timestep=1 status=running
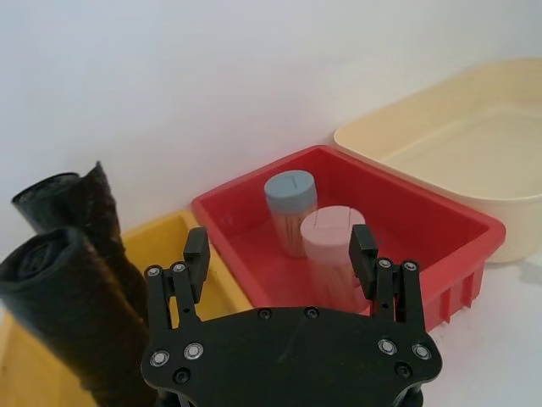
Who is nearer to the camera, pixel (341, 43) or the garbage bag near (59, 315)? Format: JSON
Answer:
{"result": "garbage bag near (59, 315)"}
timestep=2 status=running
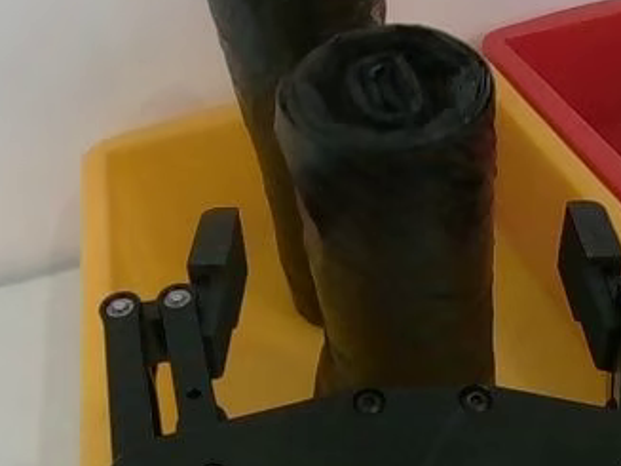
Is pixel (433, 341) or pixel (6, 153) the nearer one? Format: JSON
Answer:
{"result": "pixel (433, 341)"}
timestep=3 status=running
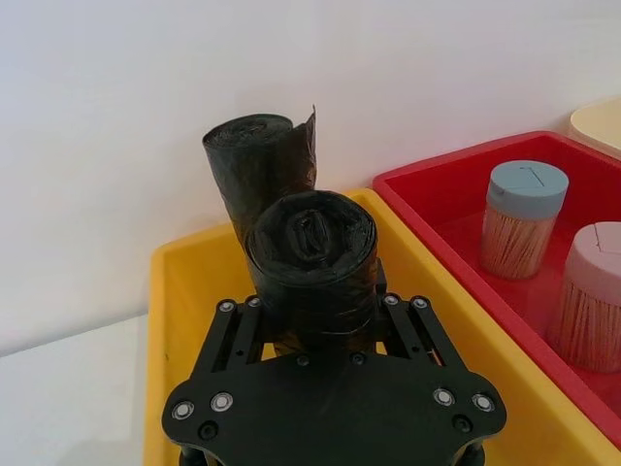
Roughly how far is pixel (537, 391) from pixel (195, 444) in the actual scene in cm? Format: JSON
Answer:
{"result_cm": 14.5}
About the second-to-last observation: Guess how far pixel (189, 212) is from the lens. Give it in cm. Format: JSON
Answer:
{"result_cm": 34.7}
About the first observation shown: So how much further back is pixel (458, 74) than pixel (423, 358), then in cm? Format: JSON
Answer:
{"result_cm": 43.0}
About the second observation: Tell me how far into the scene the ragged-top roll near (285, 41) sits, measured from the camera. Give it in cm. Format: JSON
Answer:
{"result_cm": 23.5}
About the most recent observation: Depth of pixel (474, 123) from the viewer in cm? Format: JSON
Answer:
{"result_cm": 35.2}
